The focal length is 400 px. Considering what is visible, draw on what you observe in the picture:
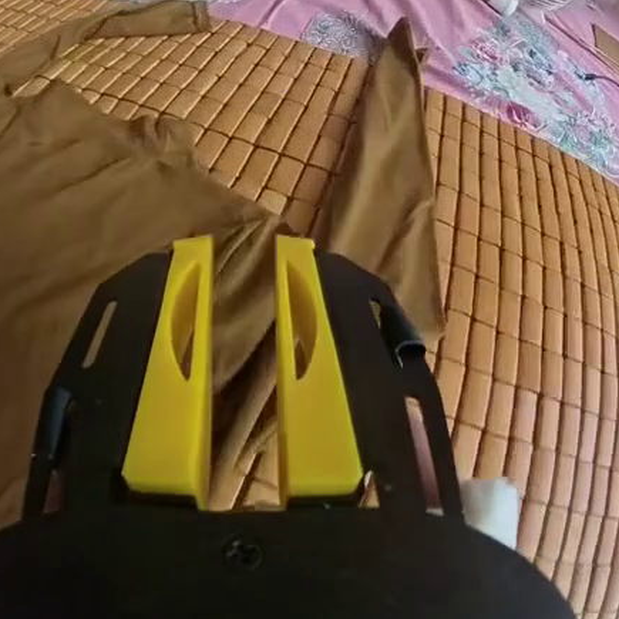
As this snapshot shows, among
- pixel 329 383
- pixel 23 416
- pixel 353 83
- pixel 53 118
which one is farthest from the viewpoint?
pixel 353 83

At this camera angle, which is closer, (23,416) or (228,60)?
(23,416)

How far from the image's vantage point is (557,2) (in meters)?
0.58

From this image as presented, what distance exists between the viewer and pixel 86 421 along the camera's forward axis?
0.07m

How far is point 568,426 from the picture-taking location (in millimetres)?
290

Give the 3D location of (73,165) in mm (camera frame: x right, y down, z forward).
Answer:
(-191, -113, 273)

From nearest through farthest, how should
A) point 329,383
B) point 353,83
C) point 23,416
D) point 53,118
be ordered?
1. point 329,383
2. point 23,416
3. point 53,118
4. point 353,83

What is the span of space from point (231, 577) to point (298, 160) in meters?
0.33

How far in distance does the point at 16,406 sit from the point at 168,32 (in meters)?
0.42

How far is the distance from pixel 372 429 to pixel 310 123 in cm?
34.0

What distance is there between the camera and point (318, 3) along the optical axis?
46.3 cm

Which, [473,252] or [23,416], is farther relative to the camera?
[473,252]

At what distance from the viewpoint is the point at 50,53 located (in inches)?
12.33

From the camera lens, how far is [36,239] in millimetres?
244

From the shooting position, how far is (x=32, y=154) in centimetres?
26.7

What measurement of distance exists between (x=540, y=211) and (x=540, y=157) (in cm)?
9.4

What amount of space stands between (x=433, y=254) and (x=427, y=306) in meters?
0.05

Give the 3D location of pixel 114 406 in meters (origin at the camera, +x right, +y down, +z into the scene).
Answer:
(-0.035, 0.019, 0.068)

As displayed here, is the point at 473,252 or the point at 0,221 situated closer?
the point at 0,221

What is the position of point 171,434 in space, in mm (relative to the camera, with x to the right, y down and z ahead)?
(-23, 23, 67)

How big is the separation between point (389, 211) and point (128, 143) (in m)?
0.23

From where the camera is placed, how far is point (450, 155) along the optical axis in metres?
0.38

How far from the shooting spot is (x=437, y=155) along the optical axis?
0.38 meters
